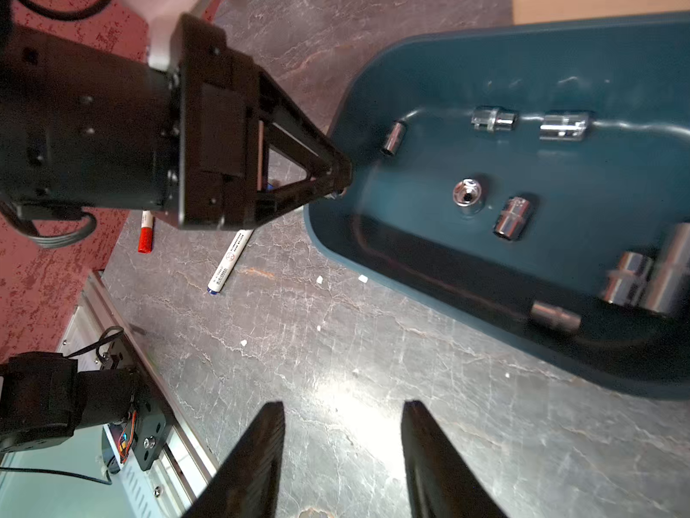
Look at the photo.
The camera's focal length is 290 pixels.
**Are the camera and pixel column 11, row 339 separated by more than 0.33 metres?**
Yes

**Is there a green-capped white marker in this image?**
No

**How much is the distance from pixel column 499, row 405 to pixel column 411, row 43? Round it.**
They're about 0.25 metres apart.

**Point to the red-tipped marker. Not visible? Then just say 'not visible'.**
column 145, row 234

